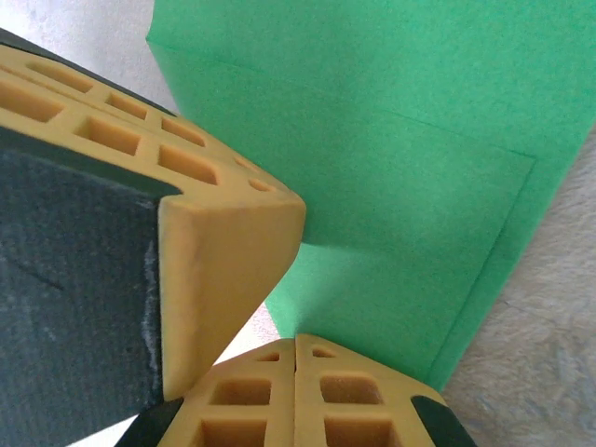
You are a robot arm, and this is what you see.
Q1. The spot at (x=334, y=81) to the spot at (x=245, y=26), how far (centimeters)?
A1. About 2.6 centimeters.

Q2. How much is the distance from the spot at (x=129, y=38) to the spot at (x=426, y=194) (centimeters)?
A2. About 9.5 centimeters.

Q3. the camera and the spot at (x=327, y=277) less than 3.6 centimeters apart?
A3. No.

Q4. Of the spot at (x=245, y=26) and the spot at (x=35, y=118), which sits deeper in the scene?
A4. The spot at (x=245, y=26).

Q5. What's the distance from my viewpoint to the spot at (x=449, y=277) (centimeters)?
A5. About 6.6 centimeters.

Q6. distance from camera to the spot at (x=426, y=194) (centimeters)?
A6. About 6.4 centimeters.

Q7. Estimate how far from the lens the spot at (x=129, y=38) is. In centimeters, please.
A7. About 10.6 centimeters.

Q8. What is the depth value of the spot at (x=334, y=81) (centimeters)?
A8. About 7.0 centimeters.

